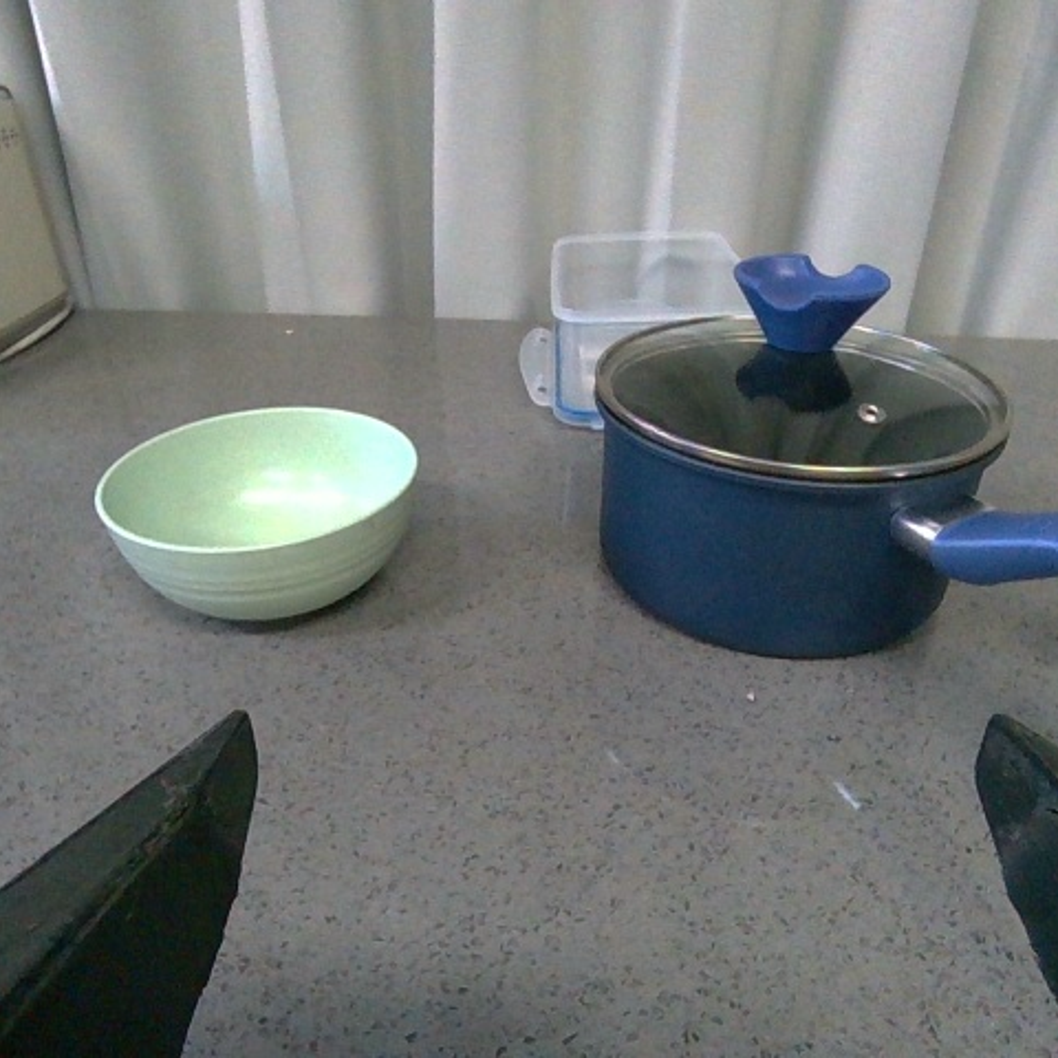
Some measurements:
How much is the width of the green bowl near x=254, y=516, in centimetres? 12.4
